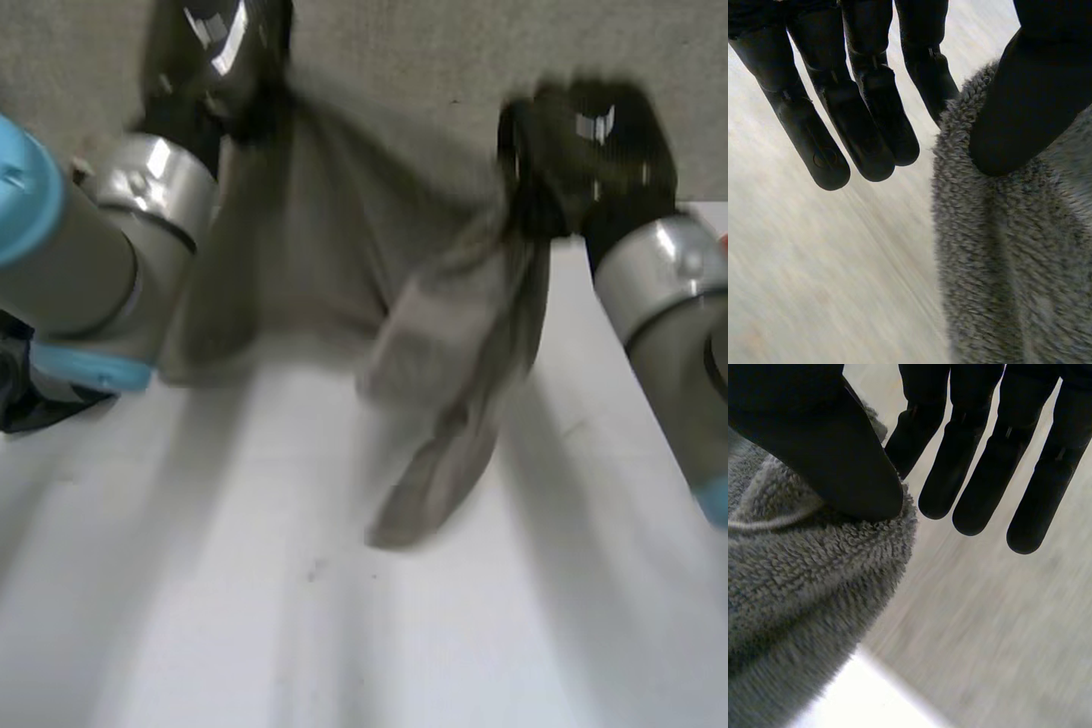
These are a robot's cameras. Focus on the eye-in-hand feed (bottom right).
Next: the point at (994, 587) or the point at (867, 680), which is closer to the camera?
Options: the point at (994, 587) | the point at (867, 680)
the point at (867, 680)
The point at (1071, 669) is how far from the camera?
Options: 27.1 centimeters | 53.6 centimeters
53.6 centimeters
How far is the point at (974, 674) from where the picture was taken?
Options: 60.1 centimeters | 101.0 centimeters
60.1 centimeters
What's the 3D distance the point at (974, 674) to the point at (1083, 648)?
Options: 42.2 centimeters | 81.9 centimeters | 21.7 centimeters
21.7 centimeters
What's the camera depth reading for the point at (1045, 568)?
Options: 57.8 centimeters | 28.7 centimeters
57.8 centimeters
